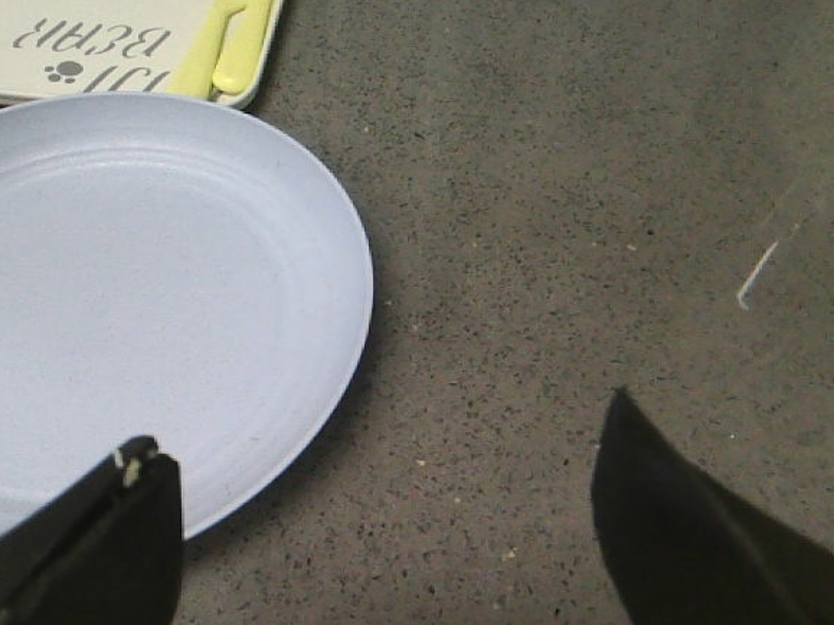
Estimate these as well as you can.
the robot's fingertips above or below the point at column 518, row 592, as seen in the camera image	above
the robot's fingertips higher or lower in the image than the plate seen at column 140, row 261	lower
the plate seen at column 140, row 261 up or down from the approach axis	down
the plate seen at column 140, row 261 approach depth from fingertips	20cm
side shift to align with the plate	11cm to the left
